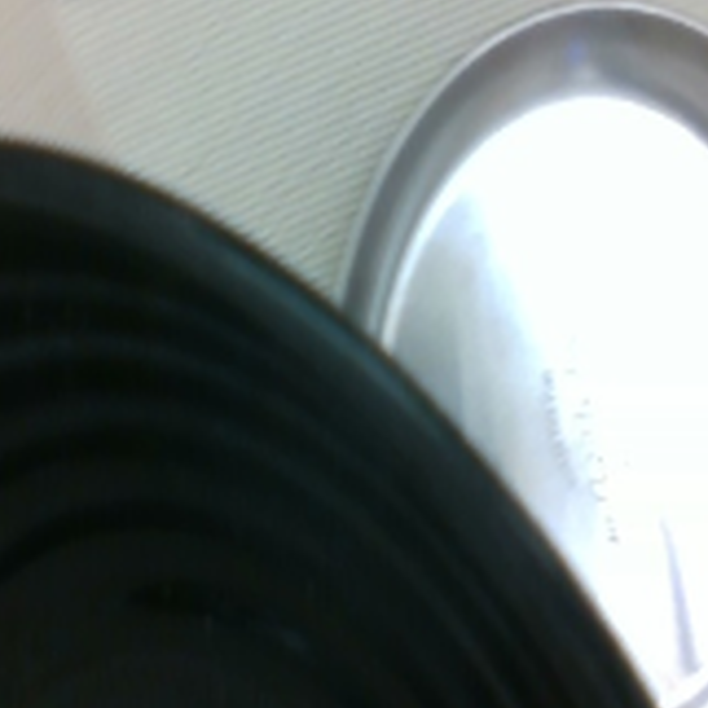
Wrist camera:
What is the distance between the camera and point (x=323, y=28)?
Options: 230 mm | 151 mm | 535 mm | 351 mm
351 mm
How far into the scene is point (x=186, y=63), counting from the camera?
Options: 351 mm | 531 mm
351 mm
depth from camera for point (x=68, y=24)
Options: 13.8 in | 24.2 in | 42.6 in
13.8 in
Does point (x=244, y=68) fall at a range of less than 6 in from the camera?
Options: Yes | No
No
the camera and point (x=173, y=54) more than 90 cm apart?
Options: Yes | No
No
